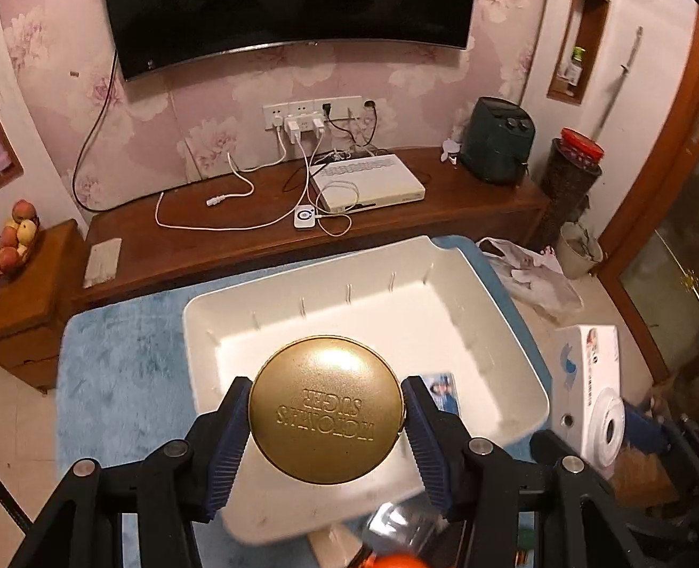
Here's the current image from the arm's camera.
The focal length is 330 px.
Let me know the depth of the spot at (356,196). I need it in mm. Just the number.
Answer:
943
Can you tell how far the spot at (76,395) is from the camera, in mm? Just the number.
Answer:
301
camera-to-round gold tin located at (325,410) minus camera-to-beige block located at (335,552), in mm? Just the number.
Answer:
-129
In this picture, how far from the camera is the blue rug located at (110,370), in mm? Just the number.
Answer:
331
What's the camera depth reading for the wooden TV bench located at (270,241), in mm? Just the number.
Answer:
876
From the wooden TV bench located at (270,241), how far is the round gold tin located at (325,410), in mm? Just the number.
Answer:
820
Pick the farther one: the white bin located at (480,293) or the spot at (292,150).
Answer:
spot at (292,150)
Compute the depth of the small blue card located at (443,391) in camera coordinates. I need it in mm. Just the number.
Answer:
319
